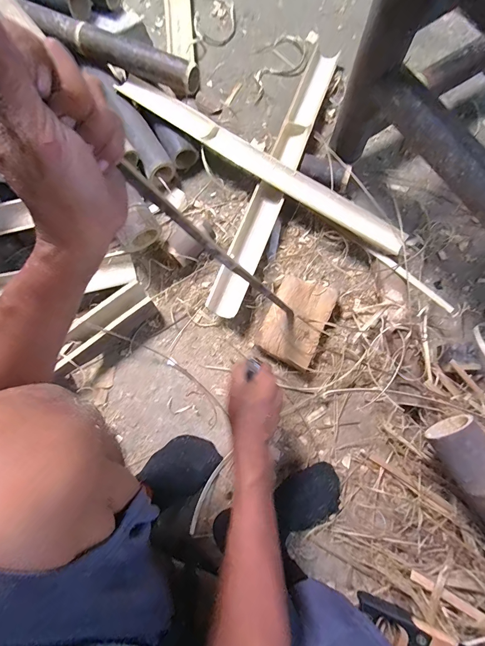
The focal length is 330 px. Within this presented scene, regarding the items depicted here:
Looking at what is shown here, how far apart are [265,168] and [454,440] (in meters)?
0.597

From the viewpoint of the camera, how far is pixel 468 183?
0.471m

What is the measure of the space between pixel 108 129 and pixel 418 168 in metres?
0.723

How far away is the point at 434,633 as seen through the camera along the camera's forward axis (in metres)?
0.483

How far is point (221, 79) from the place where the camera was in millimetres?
795

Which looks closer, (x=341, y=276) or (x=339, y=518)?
(x=339, y=518)

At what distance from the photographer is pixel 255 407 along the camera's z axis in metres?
0.421

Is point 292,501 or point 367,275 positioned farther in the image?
point 367,275

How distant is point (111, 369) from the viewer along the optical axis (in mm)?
658

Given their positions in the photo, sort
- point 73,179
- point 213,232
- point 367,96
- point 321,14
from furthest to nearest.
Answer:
point 321,14
point 213,232
point 367,96
point 73,179

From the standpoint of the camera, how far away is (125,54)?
691 mm

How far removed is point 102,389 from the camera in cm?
64.4

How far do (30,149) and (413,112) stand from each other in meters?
0.536

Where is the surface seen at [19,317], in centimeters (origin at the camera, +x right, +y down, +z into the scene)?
(-16.6, -0.4, 24.3)

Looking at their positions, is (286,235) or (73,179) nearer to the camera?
(73,179)

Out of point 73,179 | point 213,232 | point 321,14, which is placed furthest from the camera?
point 321,14

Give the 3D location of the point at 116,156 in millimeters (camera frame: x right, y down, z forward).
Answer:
(-89, -118, 232)

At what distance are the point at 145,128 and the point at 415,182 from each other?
24.35 inches

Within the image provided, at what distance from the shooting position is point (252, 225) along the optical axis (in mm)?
690

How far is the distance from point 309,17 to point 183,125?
1.522ft

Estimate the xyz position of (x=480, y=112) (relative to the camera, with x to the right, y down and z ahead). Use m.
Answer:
(0.536, -0.474, 0.739)

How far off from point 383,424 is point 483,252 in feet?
1.358

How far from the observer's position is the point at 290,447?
2.026ft
